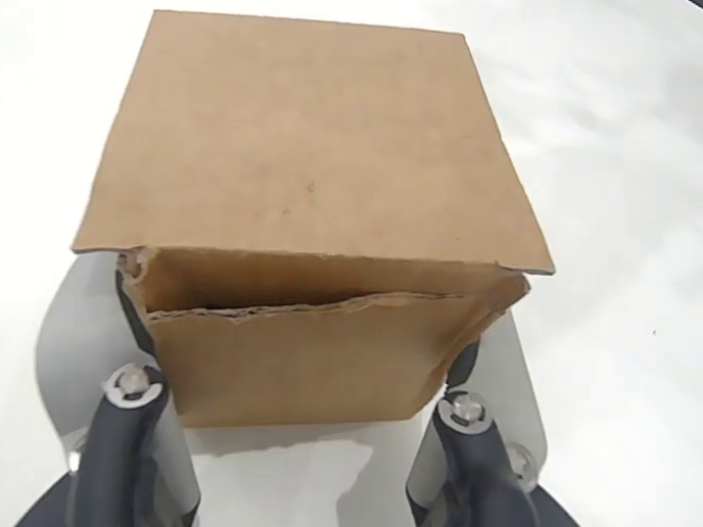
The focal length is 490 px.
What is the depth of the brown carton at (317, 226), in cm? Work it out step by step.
True size ≈ 8.7 cm
Endpoints: (85, 213), (544, 240)
Size in the image = √((544 − 85)² + (240 − 213)²) = 460 px
Distance from the camera = focal length × true size ÷ size in the image = 490 × 8.7 ÷ 460 = 9.3 cm
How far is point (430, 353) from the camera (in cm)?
11.7
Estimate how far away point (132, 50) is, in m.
0.24
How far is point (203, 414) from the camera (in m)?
0.14
